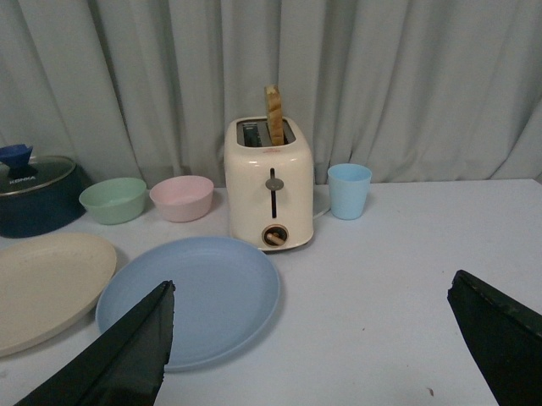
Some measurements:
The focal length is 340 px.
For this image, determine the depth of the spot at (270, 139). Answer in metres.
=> The spot at (270, 139) is at a depth of 0.530 m.
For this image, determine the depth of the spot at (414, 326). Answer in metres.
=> The spot at (414, 326) is at a depth of 0.410 m.
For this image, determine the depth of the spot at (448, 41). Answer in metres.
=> The spot at (448, 41) is at a depth of 0.564 m.
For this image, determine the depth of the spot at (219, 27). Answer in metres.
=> The spot at (219, 27) is at a depth of 0.543 m.
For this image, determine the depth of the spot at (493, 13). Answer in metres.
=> The spot at (493, 13) is at a depth of 0.540 m.
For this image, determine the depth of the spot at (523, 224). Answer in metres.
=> The spot at (523, 224) is at a depth of 0.592 m.
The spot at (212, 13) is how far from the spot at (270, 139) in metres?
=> The spot at (270, 139) and the spot at (212, 13) are 0.219 m apart.
